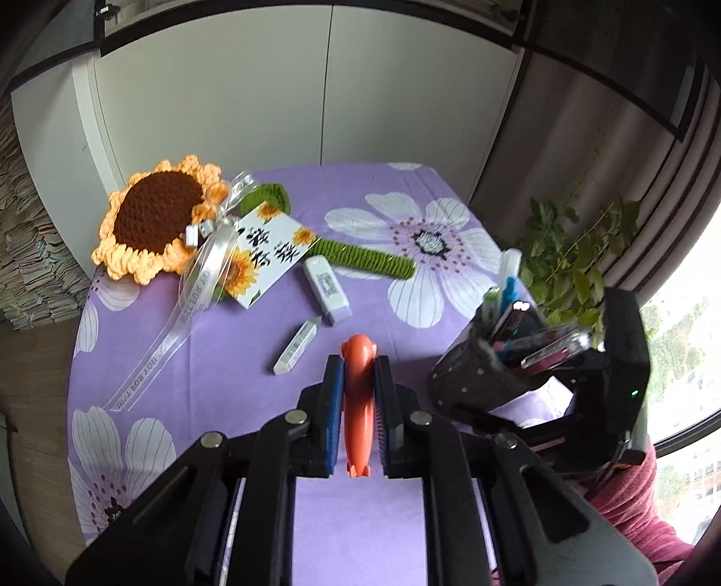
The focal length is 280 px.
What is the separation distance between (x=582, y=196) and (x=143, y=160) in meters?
1.04

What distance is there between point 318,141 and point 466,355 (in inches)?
23.59

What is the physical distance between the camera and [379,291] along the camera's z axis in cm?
29.1

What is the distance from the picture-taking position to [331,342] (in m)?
0.25

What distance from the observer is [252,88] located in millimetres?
417

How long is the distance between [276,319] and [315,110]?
50.0cm

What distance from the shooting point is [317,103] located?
494mm

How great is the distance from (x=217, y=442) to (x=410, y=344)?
0.21m

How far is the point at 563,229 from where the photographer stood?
1.586 ft

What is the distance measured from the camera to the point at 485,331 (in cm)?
16.0

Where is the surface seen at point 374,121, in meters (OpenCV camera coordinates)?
(0.029, -0.416, 0.571)

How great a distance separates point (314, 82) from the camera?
451mm

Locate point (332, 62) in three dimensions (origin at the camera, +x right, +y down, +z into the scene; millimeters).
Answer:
(-61, -482, 422)

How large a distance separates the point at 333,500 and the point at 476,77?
2.805ft

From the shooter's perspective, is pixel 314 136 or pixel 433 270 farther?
pixel 314 136

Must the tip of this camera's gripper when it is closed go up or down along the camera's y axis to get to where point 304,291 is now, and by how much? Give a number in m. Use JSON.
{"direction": "up", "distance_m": 0.038}

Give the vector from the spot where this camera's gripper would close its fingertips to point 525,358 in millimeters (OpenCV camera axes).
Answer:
(98, 3, 12)

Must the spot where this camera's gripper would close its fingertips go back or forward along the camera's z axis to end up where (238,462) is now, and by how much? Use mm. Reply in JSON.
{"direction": "back", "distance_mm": 67}

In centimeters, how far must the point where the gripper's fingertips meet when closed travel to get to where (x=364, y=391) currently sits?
1.6

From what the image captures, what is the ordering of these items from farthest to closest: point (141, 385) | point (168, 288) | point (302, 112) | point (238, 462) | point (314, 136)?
point (314, 136)
point (302, 112)
point (168, 288)
point (141, 385)
point (238, 462)

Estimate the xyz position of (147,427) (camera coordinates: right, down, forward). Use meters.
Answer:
(-0.190, 0.117, 0.169)

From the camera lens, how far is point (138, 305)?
238mm

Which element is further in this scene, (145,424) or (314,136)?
(314,136)

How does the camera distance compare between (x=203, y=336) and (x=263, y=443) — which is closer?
(x=263, y=443)

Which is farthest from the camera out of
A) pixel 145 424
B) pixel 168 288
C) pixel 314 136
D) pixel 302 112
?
pixel 314 136

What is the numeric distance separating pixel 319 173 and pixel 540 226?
46.1cm

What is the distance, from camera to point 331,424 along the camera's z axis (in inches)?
3.05
